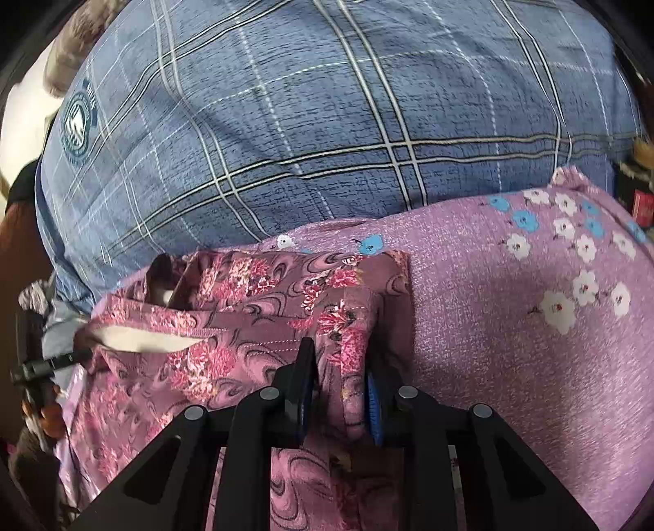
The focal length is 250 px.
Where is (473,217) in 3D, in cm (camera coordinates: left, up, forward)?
(-10.1, 4.2, 15.5)

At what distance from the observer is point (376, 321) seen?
0.120 metres

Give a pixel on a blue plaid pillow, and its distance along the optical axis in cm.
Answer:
(327, 122), 14.9 cm

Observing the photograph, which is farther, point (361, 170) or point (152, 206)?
point (152, 206)

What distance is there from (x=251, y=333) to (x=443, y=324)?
0.397 feet

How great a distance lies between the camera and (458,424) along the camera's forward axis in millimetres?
62

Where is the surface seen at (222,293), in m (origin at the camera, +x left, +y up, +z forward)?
(0.093, -0.015, 0.204)

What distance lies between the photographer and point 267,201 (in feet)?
0.639

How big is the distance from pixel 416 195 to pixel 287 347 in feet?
0.458

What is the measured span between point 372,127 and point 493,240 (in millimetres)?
111

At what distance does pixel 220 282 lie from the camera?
0.211m

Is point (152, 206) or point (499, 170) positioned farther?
point (152, 206)

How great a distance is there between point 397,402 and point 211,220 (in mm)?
217

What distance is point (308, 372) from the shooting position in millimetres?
91

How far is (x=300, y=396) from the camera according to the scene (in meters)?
0.077

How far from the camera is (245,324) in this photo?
6.66 inches

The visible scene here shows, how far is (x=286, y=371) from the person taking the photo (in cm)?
9.2

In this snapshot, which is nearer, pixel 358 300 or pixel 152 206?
pixel 358 300

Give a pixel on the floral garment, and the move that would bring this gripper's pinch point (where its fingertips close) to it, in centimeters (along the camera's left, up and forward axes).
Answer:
(253, 310), offset (5.8, 1.2, 5.0)
